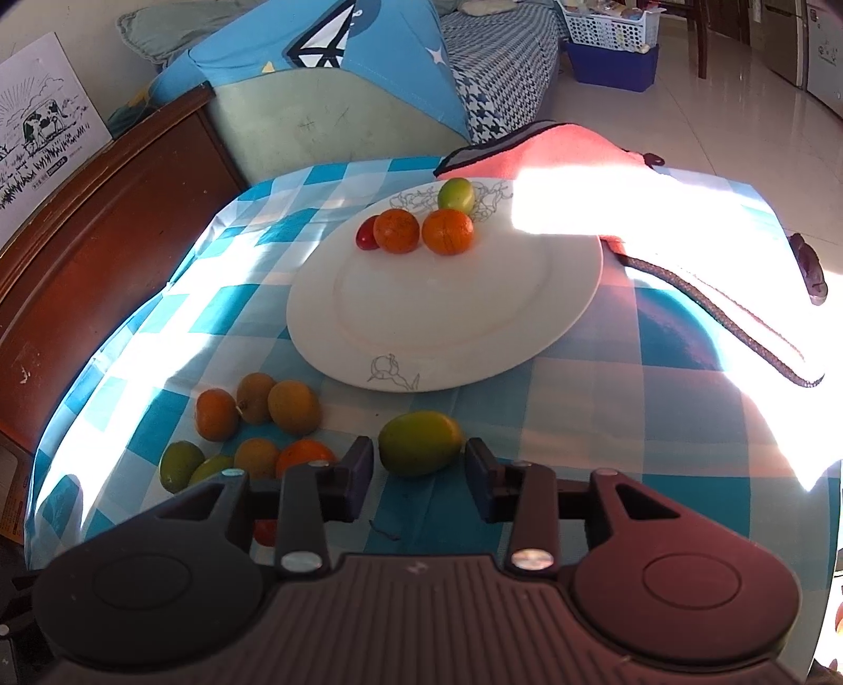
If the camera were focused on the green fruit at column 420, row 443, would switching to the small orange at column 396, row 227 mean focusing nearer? no
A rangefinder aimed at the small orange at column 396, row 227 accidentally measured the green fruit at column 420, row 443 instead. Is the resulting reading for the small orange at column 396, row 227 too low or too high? too low
